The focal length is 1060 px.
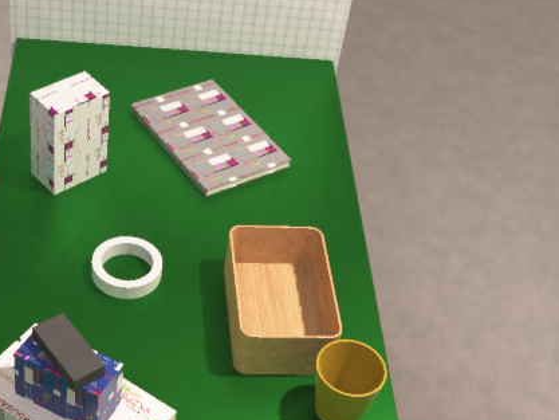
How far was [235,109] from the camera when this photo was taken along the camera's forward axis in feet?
6.038

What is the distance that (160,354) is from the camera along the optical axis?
1444mm

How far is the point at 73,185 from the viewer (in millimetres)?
1658

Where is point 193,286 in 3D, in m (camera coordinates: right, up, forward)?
(-0.126, -0.112, 1.544)

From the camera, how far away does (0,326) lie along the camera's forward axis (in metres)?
1.437

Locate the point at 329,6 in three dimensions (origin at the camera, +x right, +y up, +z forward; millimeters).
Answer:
(90, 372, 1931)

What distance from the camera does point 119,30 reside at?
193.3 cm

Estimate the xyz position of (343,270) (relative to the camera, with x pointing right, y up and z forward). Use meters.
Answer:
(0.097, -0.091, 1.613)

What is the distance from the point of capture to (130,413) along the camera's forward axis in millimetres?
1280

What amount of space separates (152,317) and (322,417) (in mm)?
280

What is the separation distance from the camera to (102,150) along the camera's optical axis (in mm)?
1660

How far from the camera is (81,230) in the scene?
62.73 inches

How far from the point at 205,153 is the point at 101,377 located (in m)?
0.605

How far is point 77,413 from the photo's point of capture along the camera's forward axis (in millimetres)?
1240
